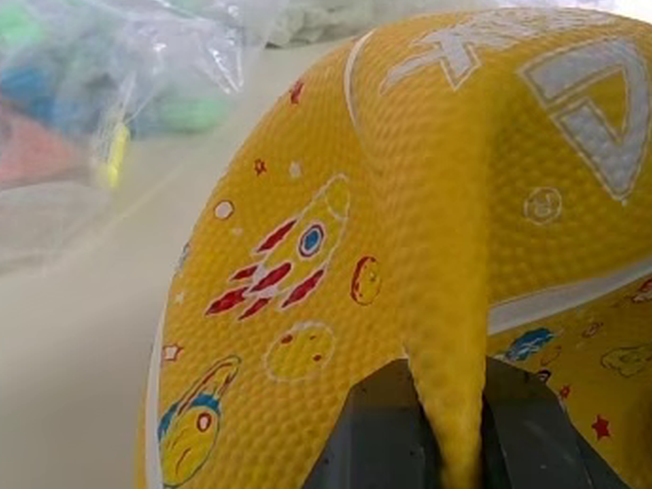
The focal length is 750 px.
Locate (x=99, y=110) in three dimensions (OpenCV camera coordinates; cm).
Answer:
(-10.8, -6.3, 36.9)

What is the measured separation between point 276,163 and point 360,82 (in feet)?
0.110

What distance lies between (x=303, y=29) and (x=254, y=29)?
0.036 metres

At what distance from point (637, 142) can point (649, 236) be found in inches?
0.62

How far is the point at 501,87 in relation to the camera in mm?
91

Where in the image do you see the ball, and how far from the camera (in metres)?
[554,214], 0.101 metres

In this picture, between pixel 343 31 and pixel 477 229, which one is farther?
pixel 343 31

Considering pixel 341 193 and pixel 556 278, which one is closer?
pixel 556 278

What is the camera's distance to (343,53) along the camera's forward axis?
13.7 cm

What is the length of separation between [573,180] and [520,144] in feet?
0.039

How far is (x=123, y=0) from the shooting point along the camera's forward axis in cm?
41.9

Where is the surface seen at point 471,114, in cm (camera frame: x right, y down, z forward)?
(1.7, -1.5, 8.5)

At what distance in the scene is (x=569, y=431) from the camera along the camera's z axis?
70mm

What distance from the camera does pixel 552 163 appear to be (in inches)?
3.86

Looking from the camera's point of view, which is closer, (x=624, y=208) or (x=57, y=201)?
(x=624, y=208)

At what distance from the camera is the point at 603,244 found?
10.7 centimetres

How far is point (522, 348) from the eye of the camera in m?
0.110

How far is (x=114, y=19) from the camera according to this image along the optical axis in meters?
0.407
